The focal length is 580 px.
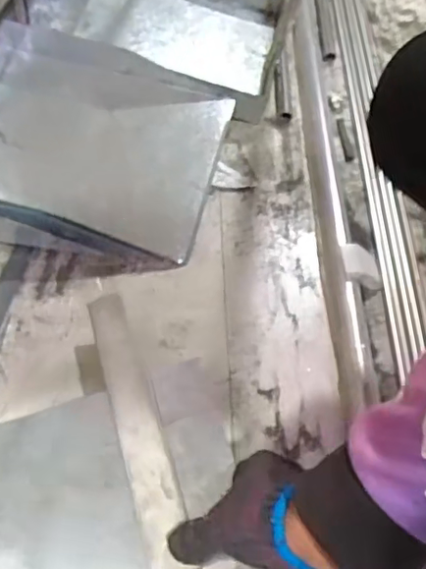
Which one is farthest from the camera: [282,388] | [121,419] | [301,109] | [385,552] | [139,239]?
[301,109]

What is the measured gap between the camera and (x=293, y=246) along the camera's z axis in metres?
0.690

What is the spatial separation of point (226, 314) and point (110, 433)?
18.5 cm

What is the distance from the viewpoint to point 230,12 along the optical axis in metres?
0.939

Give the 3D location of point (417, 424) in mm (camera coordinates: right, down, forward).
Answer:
(106, 72, 306)

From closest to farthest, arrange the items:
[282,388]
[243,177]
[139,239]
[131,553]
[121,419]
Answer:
[131,553] → [121,419] → [282,388] → [139,239] → [243,177]

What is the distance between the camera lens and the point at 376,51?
0.939 m

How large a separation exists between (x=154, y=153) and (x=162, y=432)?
0.372 metres

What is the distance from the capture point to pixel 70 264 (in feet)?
2.169

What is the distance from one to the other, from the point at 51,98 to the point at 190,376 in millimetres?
431

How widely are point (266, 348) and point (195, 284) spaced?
0.358ft

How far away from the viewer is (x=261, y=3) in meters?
0.934

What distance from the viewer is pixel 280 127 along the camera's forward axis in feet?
2.641

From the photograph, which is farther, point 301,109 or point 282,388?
point 301,109

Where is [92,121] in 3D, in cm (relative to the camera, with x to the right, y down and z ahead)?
(-15.6, -21.2, 73.7)

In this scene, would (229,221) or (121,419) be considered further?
(229,221)

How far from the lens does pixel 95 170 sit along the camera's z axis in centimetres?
71.5

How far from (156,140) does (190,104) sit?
0.227 ft

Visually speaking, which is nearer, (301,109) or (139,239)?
(139,239)

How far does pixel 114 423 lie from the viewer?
1.748ft

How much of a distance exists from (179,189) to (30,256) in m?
0.193

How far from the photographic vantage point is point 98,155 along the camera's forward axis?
2.382 feet

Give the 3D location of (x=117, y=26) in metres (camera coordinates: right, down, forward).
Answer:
(-0.145, -0.392, 0.856)
